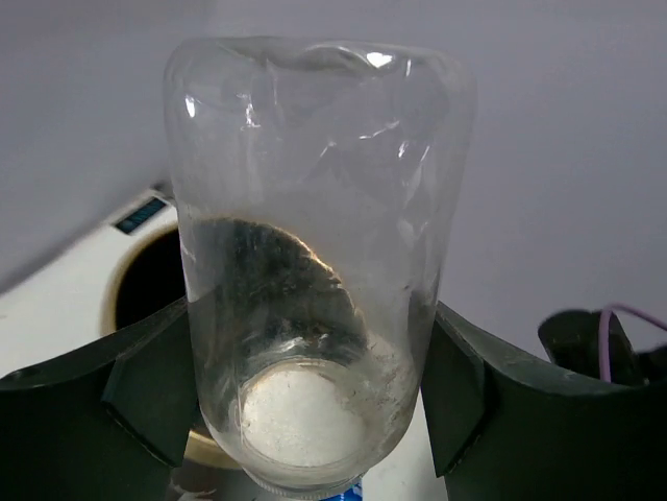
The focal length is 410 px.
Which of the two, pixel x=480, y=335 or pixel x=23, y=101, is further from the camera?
pixel x=23, y=101
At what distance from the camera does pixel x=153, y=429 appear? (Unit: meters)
0.099
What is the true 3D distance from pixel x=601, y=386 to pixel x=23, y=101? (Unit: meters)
0.504
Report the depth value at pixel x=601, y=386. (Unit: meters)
0.067
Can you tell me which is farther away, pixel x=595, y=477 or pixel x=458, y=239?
pixel x=458, y=239
